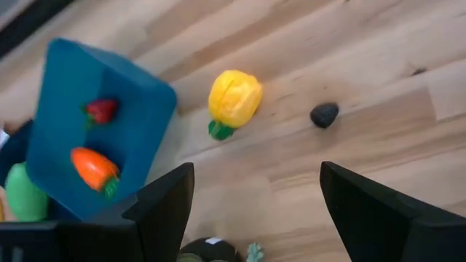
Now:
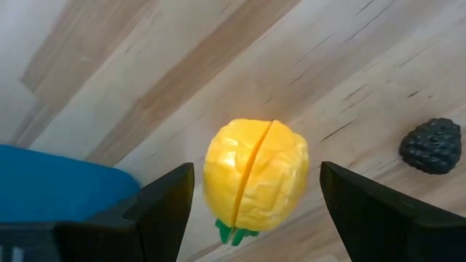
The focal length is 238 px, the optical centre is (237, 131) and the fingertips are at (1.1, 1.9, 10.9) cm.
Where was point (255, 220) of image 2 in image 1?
[226, 112]
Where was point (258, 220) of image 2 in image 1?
[227, 112]
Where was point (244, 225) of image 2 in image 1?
[220, 115]
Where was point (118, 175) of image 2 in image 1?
[169, 87]
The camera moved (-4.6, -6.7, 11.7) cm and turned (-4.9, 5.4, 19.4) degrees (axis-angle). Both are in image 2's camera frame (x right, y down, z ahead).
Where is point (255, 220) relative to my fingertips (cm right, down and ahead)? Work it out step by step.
Match in image 1: (226, 112)
Lens distortion: small
Corrected for the turn = (226, 112) rotated by (4.9, -5.4, -19.4) degrees = (194, 100)
Disparity in y = 100 - 220 = -120 px
Pixels from centre = 100 - 131 = -31 px
Depth = (focal length * move down - pixels from centre * move ahead) / disparity = (238 * (-6.7) - (-31) * 11.7) / (-120) = (-1594.6 - (-362.7)) / (-120) = -1231.9 / (-120) = 10.3 cm
Right of the camera = (x - centre x) * depth / focal length = (255 - 237) * 10.3 / 238 = 0.8 cm
Down from the camera = (y - centre y) * depth / focal length = (220 - 131) * 10.3 / 238 = 3.9 cm
Offset = (right, down, depth) - fingertips = (0.8, 3.9, 10.3) - (1.1, 1.9, 10.9) = (-0.3, 2.0, -0.6) cm
Would closing now pinch that exact spot? maybe
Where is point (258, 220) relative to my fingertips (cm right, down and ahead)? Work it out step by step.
Match in image 1: (227, 112)
Lens distortion: small
Corrected for the turn = (227, 112) rotated by (4.9, -5.4, -19.4) degrees = (195, 100)
Disparity in y = 100 - 220 = -120 px
Pixels from centre = 100 - 131 = -31 px
Depth = (focal length * move down - pixels from centre * move ahead) / disparity = (238 * (-6.7) - (-31) * 11.7) / (-120) = (-1594.6 - (-362.7)) / (-120) = -1231.9 / (-120) = 10.3 cm
Right of the camera = (x - centre x) * depth / focal length = (258 - 237) * 10.3 / 238 = 0.9 cm
Down from the camera = (y - centre y) * depth / focal length = (220 - 131) * 10.3 / 238 = 3.9 cm
Offset = (right, down, depth) - fingertips = (0.9, 3.9, 10.3) - (1.1, 1.9, 10.9) = (-0.2, 2.0, -0.6) cm
Would closing now pinch that exact spot? maybe
